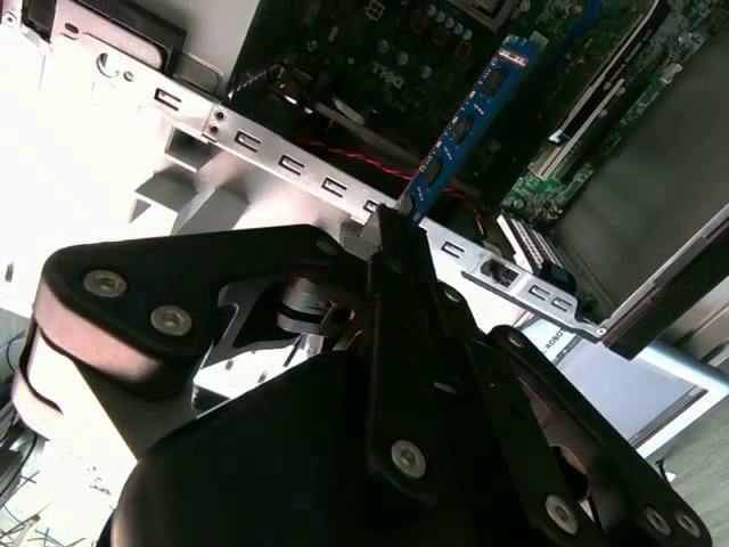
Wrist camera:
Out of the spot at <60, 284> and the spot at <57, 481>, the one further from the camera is the spot at <57, 481>.
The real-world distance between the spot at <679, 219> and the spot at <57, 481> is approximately 213.5 centimeters.
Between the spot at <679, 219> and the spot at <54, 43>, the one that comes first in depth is the spot at <54, 43>.
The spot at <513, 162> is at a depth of 30.9 centimeters.
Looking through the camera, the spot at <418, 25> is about 31.0 centimeters away.
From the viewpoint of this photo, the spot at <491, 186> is 32.8 centimeters away.
